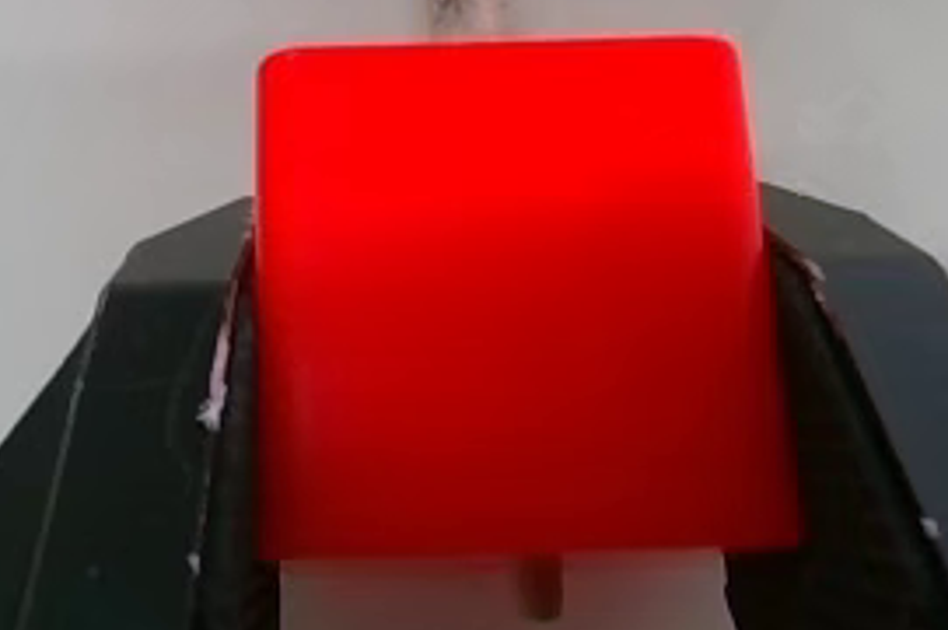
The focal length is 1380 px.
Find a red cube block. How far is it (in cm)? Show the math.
Location: (508, 295)
Edge pixels: (516, 38), (531, 560)
Size in pixels = √((531 − 516)² + (560 − 38)²) = 522 px
True size ≈ 3.0 cm
Depth = focal length × true size ÷ size in pixels = 1380 × 3.0 ÷ 522 = 7.9 cm
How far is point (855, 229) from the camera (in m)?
0.082
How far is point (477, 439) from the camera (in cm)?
7.4
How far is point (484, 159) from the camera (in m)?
0.080
